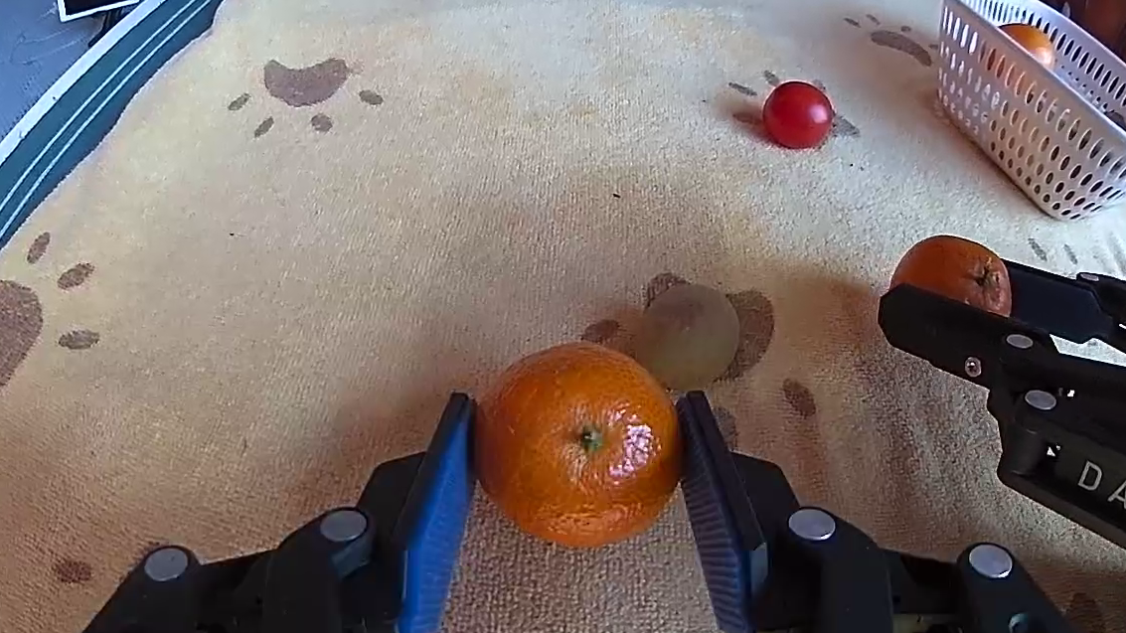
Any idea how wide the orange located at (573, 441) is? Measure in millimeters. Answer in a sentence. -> The real width of the orange located at (573, 441) is roughly 38 mm.
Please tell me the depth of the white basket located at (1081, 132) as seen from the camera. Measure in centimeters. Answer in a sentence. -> The white basket located at (1081, 132) lies at roughly 20.1 cm from the camera.
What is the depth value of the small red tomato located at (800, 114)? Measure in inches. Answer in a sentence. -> The small red tomato located at (800, 114) sits 9.5 in from the camera.
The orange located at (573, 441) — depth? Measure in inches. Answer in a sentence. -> Relative to the camera, the orange located at (573, 441) sits at a depth of 4.0 in.
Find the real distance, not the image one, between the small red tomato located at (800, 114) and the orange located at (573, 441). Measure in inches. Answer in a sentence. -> The Euclidean distance from the small red tomato located at (800, 114) to the orange located at (573, 441) measures 7.5 in.
